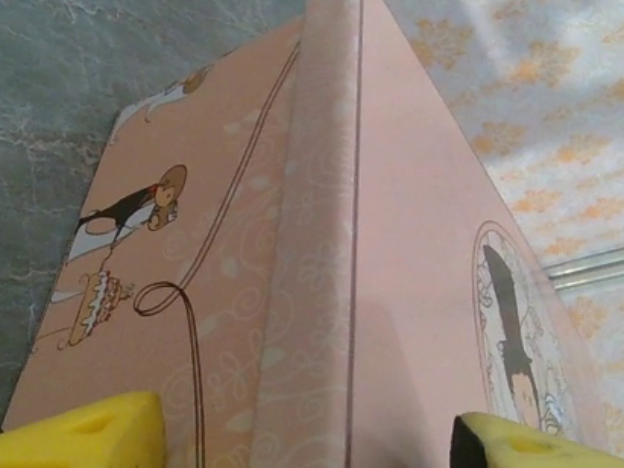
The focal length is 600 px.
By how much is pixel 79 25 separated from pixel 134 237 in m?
0.084

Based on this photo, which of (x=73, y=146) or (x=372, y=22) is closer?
(x=372, y=22)

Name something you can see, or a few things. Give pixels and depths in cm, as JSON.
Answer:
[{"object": "pink tin", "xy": [384, 256], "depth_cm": 10.6}]

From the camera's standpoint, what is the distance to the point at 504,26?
43.5 cm

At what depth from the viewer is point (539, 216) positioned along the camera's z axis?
0.698m

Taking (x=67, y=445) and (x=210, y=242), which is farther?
(x=210, y=242)

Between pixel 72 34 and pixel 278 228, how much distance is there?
112mm

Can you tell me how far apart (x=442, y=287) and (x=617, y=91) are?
18.18 inches

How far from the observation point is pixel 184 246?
4.75 inches

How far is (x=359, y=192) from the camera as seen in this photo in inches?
4.10

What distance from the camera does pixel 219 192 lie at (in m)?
0.125

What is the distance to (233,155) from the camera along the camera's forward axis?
13.0cm

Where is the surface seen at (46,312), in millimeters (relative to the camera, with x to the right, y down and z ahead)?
(-63, 19, 140)

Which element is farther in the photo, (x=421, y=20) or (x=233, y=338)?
(x=421, y=20)

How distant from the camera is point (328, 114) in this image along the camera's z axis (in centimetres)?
11.5

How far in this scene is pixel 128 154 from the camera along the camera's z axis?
0.162 meters

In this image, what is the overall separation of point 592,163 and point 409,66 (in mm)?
517

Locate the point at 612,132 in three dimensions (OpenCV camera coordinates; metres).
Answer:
(0.282, -0.095, 0.561)
